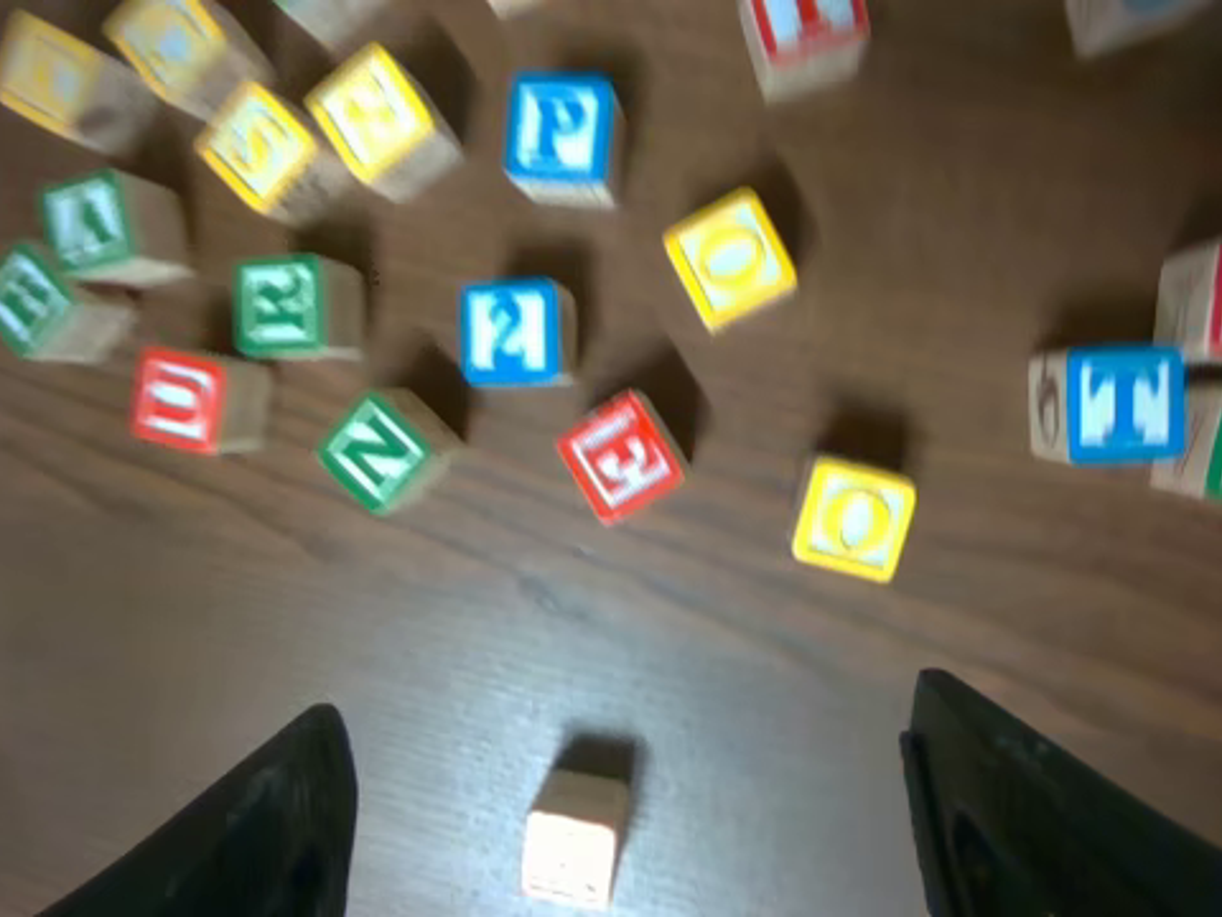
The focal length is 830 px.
To grasp the cube at <859, 500>, the gripper must open about 3.1 cm.
